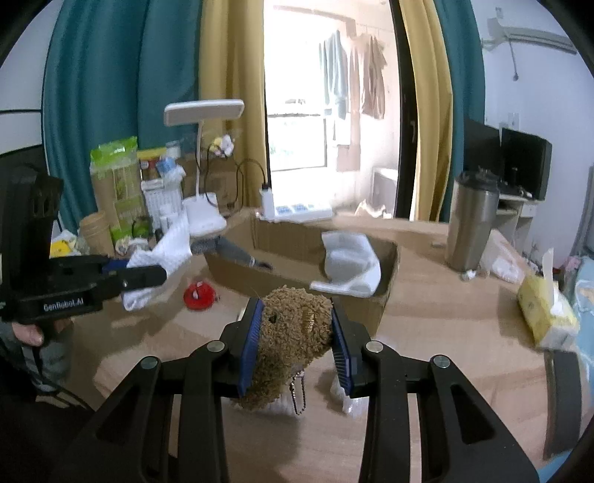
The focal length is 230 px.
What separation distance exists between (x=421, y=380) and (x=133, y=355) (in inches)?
12.05

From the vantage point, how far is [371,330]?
0.23m

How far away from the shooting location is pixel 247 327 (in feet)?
0.30

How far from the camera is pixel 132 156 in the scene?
435 millimetres

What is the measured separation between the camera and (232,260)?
287 millimetres

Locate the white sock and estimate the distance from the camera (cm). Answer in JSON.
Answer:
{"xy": [163, 256], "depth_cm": 18.2}

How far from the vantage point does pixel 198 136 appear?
417 millimetres

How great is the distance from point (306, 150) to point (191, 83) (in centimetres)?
192.4

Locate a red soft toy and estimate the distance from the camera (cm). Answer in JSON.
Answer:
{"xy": [199, 295], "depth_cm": 28.7}

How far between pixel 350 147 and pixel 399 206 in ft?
4.59

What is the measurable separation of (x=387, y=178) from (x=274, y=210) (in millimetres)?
2166

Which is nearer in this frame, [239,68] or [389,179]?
[239,68]

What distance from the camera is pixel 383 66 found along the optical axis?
123.5 cm

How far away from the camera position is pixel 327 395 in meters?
0.18

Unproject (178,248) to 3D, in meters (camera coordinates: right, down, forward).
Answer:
(-0.108, 0.005, 0.194)

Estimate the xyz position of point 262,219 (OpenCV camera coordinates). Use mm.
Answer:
(-54, -41, 398)

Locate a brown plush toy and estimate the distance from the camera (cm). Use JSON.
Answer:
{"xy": [290, 334], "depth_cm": 10.0}

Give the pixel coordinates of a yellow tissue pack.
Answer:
[546, 312]

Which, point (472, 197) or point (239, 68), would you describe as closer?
point (472, 197)

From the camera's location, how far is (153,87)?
0.52 m

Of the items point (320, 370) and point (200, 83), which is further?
point (200, 83)

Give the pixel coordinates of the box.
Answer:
(383, 297)

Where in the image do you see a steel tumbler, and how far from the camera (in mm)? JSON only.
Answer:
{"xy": [472, 223], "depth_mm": 281}
